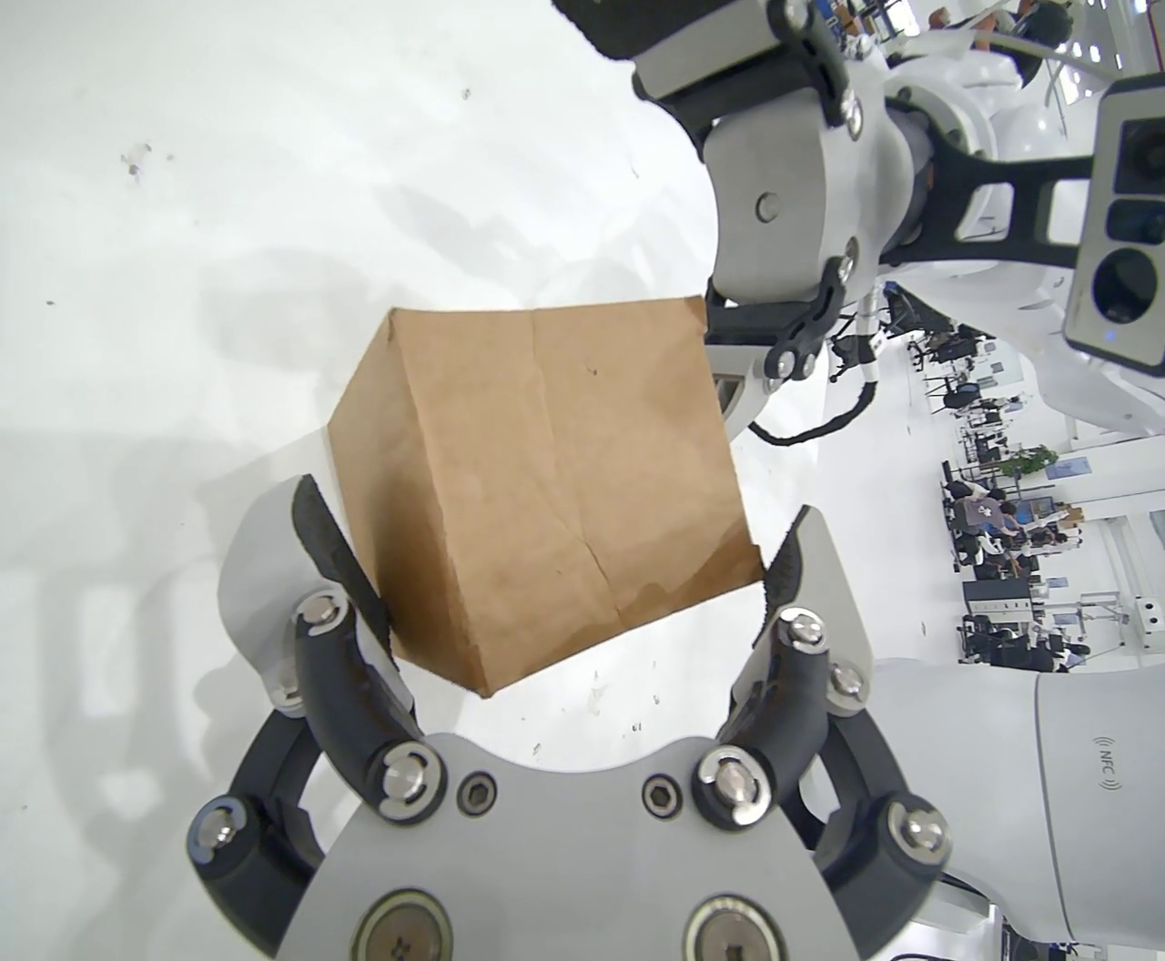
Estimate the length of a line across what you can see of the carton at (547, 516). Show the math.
Physical size ≈ 7.6 cm
Edges: (500, 312), (579, 651)
Size in pixels = √((579 - 500)² + (651 - 312)²) = 348 px
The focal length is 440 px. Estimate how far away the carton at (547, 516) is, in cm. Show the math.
Distance from the camera = focal length × physical size / size in pixels = 440 × 7.6 / 348 = 9.6 cm
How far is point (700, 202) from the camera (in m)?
0.419
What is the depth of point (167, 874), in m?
0.100
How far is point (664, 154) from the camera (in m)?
0.387
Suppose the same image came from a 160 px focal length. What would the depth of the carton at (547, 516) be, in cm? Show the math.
Distance from the camera = focal length × physical size / size in pixels = 160 × 7.6 / 348 = 3.5 cm
